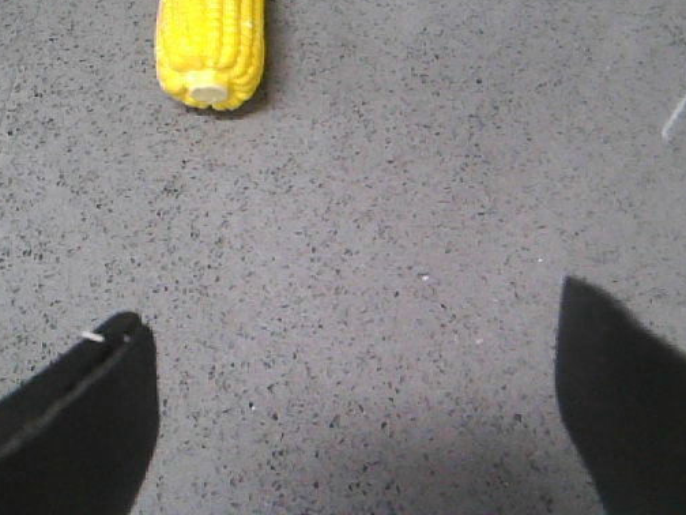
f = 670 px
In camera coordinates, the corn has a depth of 31.4 cm.
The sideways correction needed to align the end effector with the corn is 6.8 cm left.
